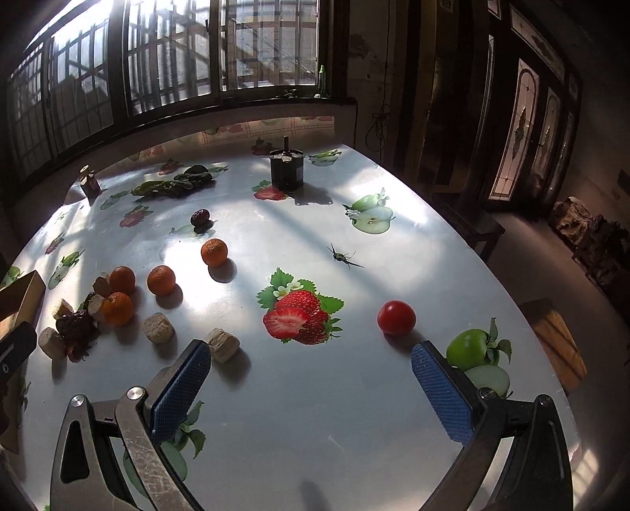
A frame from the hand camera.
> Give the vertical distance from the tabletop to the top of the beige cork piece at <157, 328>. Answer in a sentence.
Measured up from the tabletop, the highest point of the beige cork piece at <157, 328> is at 0.016 m.
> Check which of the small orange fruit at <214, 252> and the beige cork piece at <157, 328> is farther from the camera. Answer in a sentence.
Comparing how far the small orange fruit at <214, 252> and the beige cork piece at <157, 328> are from the camera, the farther is the small orange fruit.
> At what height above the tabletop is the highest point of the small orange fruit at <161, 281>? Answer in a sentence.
The top of the small orange fruit at <161, 281> is 0.024 m above the tabletop.
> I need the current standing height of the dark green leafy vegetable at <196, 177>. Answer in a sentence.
As it sits, the dark green leafy vegetable at <196, 177> is 0.028 m tall.
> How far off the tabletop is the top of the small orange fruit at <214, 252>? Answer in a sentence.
Measured up from the tabletop, the highest point of the small orange fruit at <214, 252> is at 0.025 m.
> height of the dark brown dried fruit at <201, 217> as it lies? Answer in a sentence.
The dark brown dried fruit at <201, 217> stands 0.016 m high.
